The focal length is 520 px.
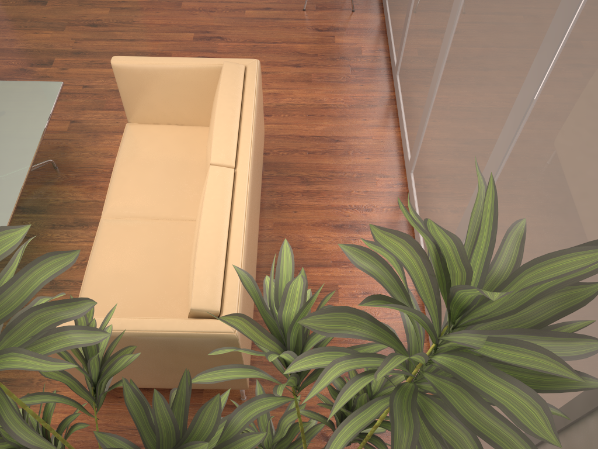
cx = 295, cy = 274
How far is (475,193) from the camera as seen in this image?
2198 millimetres

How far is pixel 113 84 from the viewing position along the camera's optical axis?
407 cm

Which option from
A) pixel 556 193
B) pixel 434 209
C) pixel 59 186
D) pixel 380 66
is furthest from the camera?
pixel 380 66

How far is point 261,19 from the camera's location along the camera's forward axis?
4566mm

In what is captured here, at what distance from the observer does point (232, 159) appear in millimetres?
2539

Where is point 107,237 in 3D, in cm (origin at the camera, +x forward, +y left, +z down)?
(277, 101, -20)

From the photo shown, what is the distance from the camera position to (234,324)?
1393 millimetres

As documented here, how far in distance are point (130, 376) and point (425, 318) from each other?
182 cm

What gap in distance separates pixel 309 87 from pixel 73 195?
1.96 metres

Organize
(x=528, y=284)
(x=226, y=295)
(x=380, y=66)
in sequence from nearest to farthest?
(x=528, y=284)
(x=226, y=295)
(x=380, y=66)

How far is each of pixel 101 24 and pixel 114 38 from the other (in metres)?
0.26

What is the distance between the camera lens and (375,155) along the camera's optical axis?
3.70 m

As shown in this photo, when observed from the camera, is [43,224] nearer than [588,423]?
No

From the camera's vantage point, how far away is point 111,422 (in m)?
2.66

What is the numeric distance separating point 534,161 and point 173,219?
189 centimetres

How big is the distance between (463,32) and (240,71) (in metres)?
1.20

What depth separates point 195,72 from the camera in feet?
9.82

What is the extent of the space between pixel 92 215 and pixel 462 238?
2339 millimetres

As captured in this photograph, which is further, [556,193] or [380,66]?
[380,66]

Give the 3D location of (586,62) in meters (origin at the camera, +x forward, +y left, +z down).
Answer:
(1.39, -0.78, -0.57)

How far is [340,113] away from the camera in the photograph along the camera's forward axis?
3928mm

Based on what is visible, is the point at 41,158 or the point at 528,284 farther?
the point at 41,158

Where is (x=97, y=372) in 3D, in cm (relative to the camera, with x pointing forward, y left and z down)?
(155, 60, 29)
